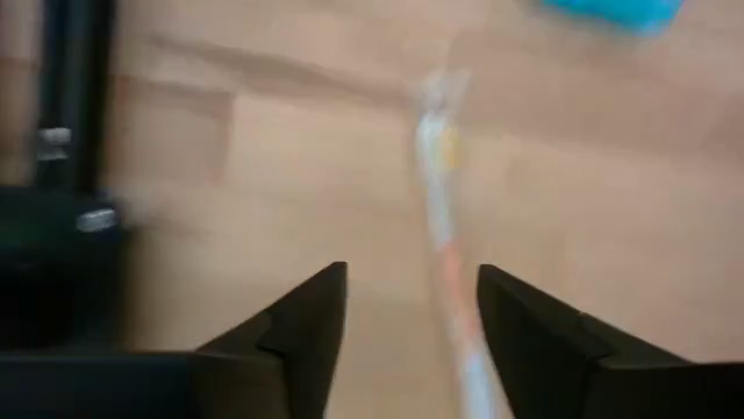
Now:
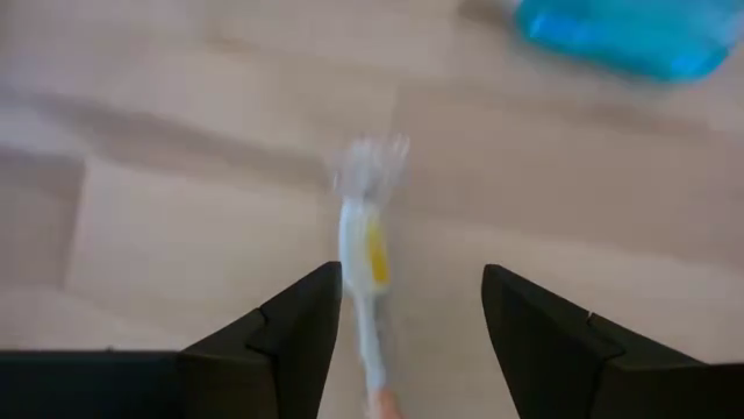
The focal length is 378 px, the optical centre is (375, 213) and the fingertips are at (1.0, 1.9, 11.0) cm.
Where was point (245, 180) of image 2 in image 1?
[350, 107]
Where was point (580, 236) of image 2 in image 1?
[585, 145]
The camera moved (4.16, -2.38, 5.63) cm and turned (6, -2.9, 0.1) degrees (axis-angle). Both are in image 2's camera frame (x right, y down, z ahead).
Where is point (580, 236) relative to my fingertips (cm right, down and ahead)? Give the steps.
Match in image 1: (585, 145)
Lens distortion: small
Without the rotation = (585, 145) rotated by (-6, 2.9, -0.1) degrees = (608, 183)
Shift in y = 183 - 236 = -53 px
Pixels from centre = 183 - 213 = -30 px
Depth = (focal length · move down - pixels from centre · move ahead) / shift = (378 · (-2.38) - (-30) · 5.63) / (-53) = (-899.64 - (-168.9)) / (-53) = -730.74 / (-53) = 13.8 cm
Right of the camera = (x - centre x) · depth / focal length = (580 - 375) · 13.8 / 378 = 7.5 cm
Down from the camera = (y - centre y) · depth / focal length = (236 - 213) · 13.8 / 378 = 0.8 cm
Offset = (right, down, depth) - fingertips = (7.5, 0.8, 13.8) - (1.0, 1.9, 11.0) = (6.5, -1.1, 2.8) cm
If I closed now, would that point be between the fingertips? no
